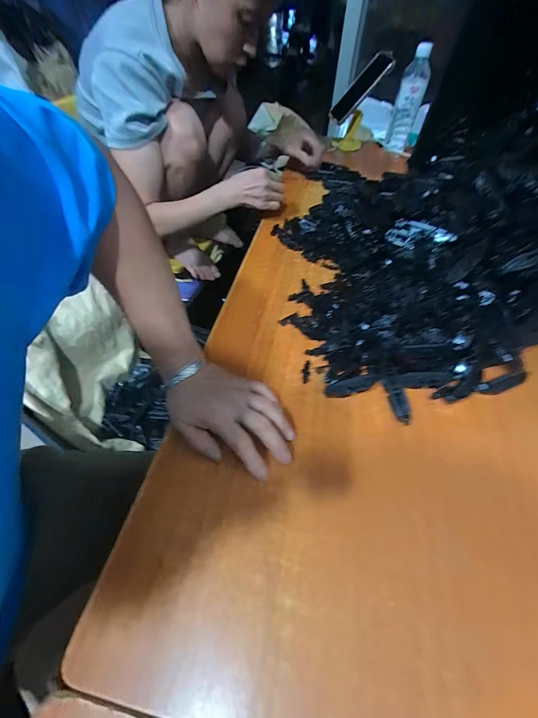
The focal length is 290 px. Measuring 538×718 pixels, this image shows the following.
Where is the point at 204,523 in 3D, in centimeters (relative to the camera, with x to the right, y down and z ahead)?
(-6.5, 16.5, 29.3)

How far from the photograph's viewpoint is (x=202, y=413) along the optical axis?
0.324 metres

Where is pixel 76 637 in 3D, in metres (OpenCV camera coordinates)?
(-0.158, 0.228, 0.239)

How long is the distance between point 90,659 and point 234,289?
45.7 cm

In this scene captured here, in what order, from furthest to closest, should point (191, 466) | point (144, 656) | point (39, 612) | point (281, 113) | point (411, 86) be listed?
point (281, 113) > point (411, 86) > point (39, 612) > point (191, 466) > point (144, 656)

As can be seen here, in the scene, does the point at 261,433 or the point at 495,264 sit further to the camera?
the point at 495,264

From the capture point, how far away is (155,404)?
2.976 ft

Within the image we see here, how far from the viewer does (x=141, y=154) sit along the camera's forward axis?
0.575 meters

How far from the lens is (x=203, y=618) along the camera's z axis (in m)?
0.251

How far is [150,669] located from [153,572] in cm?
6.4

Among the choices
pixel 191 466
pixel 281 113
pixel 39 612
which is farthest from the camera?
pixel 281 113

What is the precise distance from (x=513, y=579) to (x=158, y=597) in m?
0.328

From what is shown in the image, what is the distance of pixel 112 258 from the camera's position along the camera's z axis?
0.854 ft

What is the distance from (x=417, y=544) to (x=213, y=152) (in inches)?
42.29

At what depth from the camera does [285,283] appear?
512mm

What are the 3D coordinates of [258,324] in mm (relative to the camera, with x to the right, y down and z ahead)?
(-17, -53, 444)

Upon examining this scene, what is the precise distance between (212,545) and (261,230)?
55.2 cm

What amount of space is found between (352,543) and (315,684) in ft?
0.345

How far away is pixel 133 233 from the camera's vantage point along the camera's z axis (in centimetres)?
28.3

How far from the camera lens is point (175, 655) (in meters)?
0.237

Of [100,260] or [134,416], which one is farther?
[134,416]

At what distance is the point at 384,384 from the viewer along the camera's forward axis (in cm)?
38.3

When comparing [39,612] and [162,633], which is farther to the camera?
[39,612]
